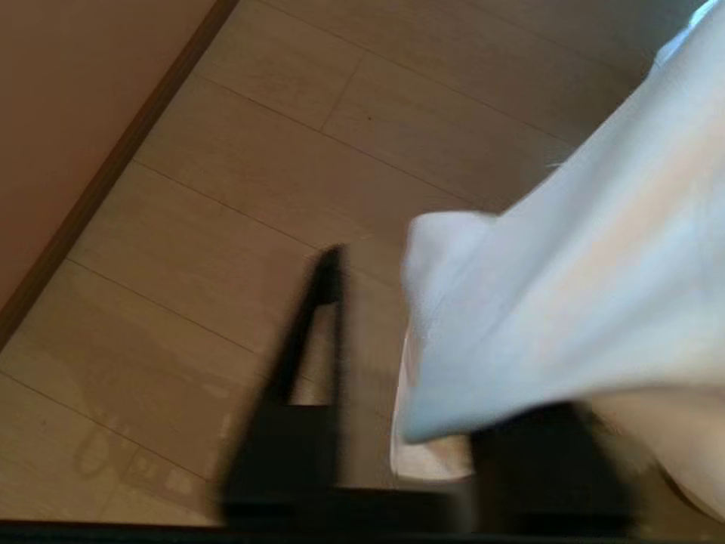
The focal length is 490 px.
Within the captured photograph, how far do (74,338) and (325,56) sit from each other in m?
0.688

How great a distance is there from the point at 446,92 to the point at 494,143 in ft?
0.455

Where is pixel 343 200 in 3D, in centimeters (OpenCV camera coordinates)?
(-3.5, -12.9, 88.6)

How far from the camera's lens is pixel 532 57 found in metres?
0.997

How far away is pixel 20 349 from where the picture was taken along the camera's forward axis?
77.7 centimetres

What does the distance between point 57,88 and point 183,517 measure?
0.645 m

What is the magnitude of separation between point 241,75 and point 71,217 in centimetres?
40.3

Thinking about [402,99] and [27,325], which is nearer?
[27,325]

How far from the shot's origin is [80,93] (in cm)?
69.7

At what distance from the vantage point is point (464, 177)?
0.916 m

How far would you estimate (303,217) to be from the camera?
872 mm

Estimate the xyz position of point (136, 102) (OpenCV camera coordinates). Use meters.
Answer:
(-0.388, -0.291, 0.830)

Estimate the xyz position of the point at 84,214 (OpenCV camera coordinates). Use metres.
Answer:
(-0.474, -0.097, 0.820)

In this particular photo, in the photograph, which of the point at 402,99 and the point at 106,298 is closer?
the point at 106,298

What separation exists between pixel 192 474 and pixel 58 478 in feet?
0.676

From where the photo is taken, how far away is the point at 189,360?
0.797m

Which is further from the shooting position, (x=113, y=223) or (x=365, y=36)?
(x=365, y=36)

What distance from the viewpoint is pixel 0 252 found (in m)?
0.697

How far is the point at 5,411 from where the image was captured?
0.755 metres

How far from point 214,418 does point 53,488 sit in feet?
0.866

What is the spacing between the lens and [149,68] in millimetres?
821
